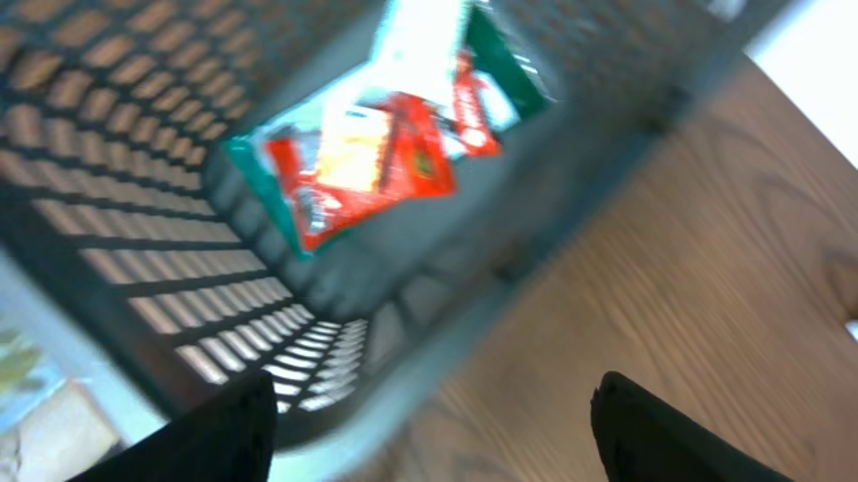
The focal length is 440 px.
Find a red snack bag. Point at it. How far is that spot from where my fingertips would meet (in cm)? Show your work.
Where the fingertips would meet: at (428, 395), depth ~ 9.5 cm
Red snack bag: at (480, 142), depth ~ 44.2 cm
Ahead = object depth - fingertip depth = 44.2 - 9.5 = 34.7 cm
Right of the fingertips ~ 4.9 cm
Down from the fingertips ~ -13.4 cm
Total distance = sqrt(ahead**2 + right**2 + down**2) = sqrt(34.7**2 + 4.9**2 + (-13.4)**2) = 37.5 cm
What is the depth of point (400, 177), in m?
0.406
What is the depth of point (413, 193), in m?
0.410
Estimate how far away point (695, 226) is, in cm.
49.0
